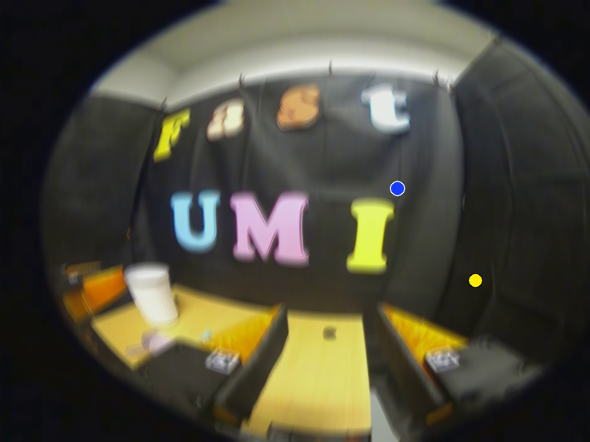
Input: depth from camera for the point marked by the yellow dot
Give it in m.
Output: 0.500 meters.
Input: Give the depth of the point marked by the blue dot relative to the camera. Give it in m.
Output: 0.726 meters.
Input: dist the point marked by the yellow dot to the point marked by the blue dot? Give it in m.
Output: 0.562 meters.
